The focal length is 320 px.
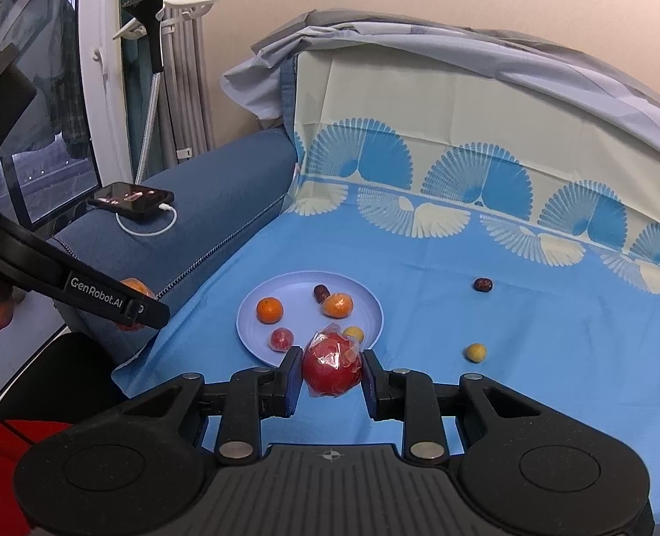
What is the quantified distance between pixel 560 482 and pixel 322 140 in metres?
0.80

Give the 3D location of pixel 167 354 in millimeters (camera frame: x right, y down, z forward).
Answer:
(-218, 114, 385)

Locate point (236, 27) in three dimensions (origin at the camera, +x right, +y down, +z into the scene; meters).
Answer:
(-0.319, -0.825, 0.852)

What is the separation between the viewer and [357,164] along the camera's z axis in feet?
2.49

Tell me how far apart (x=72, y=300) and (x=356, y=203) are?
700 millimetres

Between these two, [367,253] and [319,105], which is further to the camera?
[319,105]

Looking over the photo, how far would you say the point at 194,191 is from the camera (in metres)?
0.51

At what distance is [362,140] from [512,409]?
74.7 centimetres

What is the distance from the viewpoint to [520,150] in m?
0.62

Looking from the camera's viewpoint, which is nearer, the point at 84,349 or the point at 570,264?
the point at 84,349

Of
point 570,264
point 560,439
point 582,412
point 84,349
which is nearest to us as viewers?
point 560,439

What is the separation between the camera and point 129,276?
372mm

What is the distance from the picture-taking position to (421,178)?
728 millimetres

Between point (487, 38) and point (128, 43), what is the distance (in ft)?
3.41

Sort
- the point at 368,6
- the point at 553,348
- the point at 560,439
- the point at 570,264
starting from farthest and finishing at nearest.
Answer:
the point at 368,6 → the point at 570,264 → the point at 553,348 → the point at 560,439

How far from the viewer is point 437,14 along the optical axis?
0.63 metres

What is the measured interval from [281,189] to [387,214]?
251 millimetres

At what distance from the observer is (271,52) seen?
0.70 m

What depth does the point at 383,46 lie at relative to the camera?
633 millimetres

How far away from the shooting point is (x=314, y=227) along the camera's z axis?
688 millimetres

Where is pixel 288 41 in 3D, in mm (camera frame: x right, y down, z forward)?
(-109, -586, 685)

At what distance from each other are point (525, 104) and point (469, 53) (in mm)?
171

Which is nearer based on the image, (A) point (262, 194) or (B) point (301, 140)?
(A) point (262, 194)
